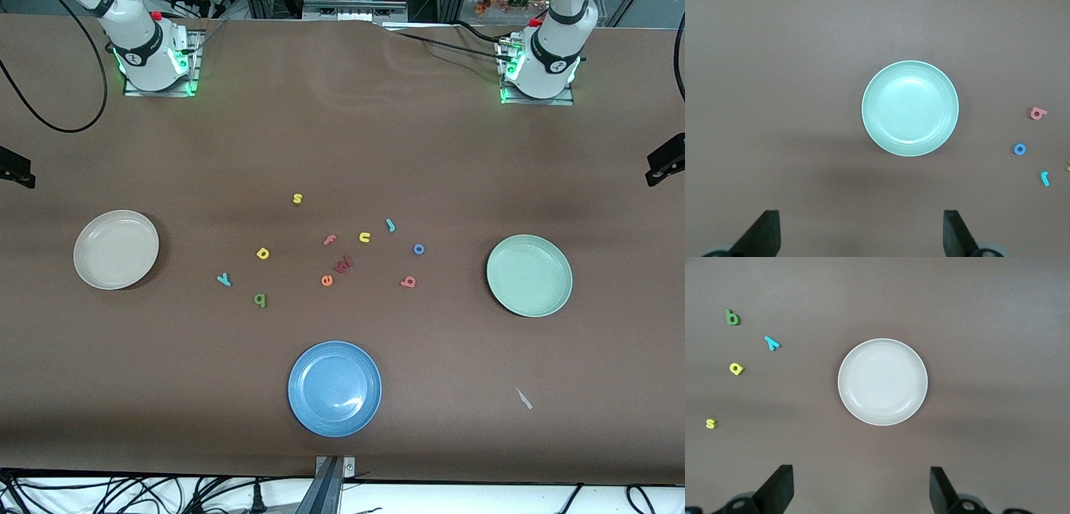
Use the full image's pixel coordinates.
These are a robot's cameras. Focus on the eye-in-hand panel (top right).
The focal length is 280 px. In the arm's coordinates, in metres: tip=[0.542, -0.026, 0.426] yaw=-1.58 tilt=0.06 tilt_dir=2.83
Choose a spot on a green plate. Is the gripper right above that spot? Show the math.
Green plate: at (910, 109)
Spot straight below the gripper: (878, 111)
Error right in the image ≈ 0.068 m
Error up in the image ≈ 0.003 m
Image right, in the arm's axes = (cos(yaw), sin(yaw)) = (cos(-1.58), sin(-1.58)) = (-0.009, -1.000)
Image up, in the arm's axes = (-sin(yaw), cos(yaw)) = (1.000, -0.009)
Move = error right × image right + error up × image up = 0.068 × (-0.009, -1.000) + 0.003 × (1.000, -0.009) = (0.002, -0.068) m
Target = tip + move = (0.542, -0.026) + (0.002, -0.068) = (0.544, -0.094) m
Length of the move = √(0.002² + (-0.068)²) = 0.068 m
Lined up (within 0.02 m)? 0.068 ≥ 0.02, so no
